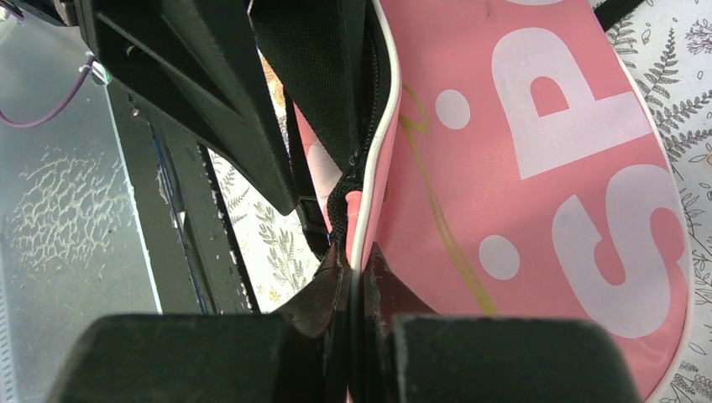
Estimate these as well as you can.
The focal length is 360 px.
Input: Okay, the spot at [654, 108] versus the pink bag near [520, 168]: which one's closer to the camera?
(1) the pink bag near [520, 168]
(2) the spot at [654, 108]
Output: (1)
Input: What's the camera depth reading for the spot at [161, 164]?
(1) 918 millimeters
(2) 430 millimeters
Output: (2)
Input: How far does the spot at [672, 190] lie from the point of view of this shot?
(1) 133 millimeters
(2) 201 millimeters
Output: (2)
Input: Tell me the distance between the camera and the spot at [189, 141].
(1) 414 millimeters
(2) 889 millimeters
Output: (1)
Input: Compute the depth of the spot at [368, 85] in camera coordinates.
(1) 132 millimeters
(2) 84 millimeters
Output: (1)
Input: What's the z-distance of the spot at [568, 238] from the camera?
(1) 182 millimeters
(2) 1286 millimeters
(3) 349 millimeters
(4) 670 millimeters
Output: (1)
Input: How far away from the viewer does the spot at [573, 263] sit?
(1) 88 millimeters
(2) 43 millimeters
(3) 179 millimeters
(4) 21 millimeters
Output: (3)
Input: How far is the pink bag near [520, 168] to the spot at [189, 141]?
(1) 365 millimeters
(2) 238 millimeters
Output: (1)
